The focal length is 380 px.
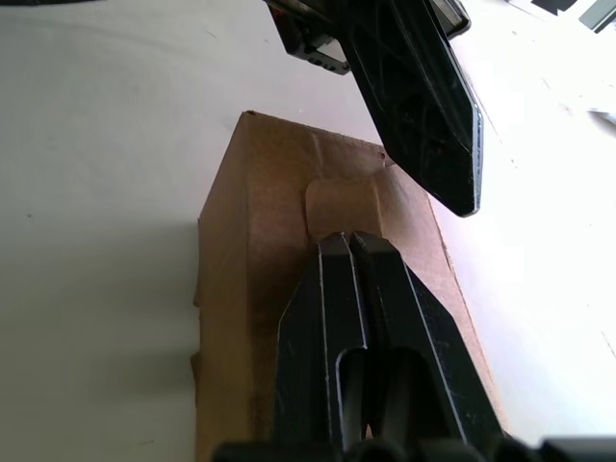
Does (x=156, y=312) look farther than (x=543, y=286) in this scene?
No

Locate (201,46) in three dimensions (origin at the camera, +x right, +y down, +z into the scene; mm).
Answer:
(-52, -89, 182)

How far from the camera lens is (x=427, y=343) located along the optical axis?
0.193 feet

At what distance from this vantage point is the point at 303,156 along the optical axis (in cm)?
10.7

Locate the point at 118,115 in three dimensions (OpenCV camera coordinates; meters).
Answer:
(-0.074, -0.044, 0.146)

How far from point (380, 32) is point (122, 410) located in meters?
0.12

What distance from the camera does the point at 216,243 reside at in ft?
0.37

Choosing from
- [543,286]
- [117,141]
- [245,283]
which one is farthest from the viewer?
[543,286]

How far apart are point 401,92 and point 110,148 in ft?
0.34

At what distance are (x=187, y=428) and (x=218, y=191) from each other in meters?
0.07

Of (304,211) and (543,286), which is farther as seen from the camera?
(543,286)

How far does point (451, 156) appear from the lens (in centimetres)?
10.1

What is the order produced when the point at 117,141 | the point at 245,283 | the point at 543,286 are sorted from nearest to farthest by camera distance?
the point at 245,283 < the point at 117,141 < the point at 543,286

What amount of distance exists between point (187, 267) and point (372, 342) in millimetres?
83

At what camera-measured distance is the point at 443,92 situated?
0.319 feet

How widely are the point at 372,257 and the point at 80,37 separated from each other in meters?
0.16

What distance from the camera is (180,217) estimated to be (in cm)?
13.5

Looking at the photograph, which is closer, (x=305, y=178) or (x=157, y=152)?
(x=305, y=178)

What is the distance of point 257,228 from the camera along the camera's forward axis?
9.1 centimetres

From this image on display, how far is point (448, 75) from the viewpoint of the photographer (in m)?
0.10

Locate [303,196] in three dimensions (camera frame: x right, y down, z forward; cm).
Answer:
(-0.1, -0.9, 10.3)

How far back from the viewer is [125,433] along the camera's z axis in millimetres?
99

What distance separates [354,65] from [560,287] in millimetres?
195
